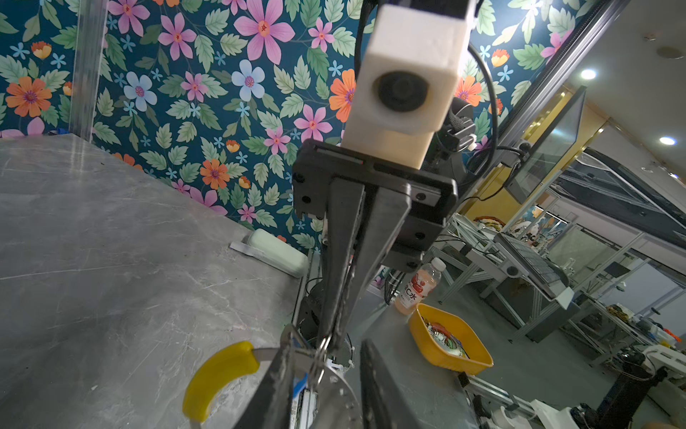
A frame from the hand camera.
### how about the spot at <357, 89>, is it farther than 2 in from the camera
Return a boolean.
true

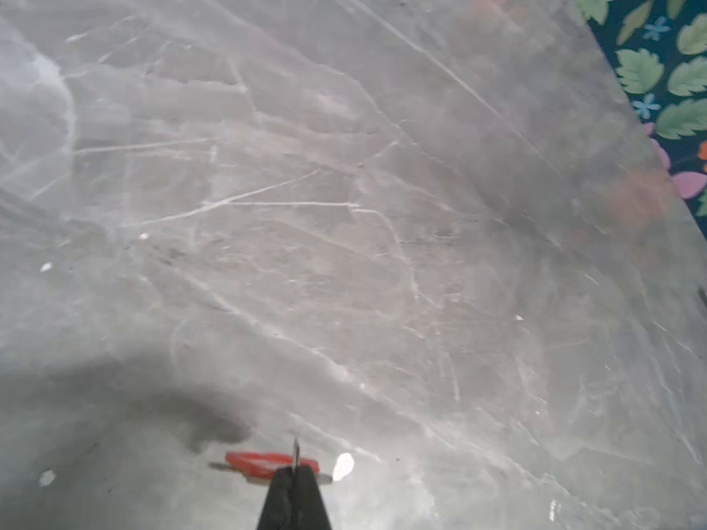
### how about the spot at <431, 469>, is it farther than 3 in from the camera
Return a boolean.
true

